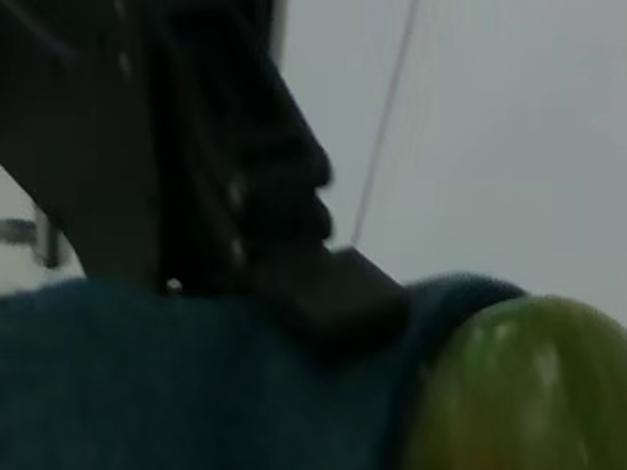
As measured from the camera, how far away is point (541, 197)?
53.4 centimetres

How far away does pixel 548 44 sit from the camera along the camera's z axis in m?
0.549

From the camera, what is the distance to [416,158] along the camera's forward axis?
1.961 ft

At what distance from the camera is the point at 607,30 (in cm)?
52.4

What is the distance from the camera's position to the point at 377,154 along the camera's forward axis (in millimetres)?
622

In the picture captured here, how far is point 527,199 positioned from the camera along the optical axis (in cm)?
53.9
